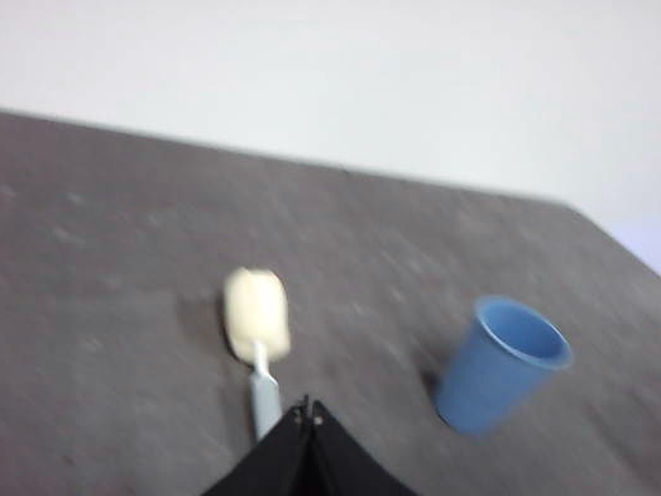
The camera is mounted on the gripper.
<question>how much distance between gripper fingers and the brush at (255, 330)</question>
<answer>About 35.1 centimetres</answer>
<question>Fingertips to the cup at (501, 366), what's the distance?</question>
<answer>About 36.2 centimetres</answer>
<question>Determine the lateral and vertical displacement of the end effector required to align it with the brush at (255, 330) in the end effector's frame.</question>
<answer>4.4 centimetres to the left, 11.7 centimetres down</answer>
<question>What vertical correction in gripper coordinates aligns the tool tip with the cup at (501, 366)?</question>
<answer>13.6 centimetres down</answer>
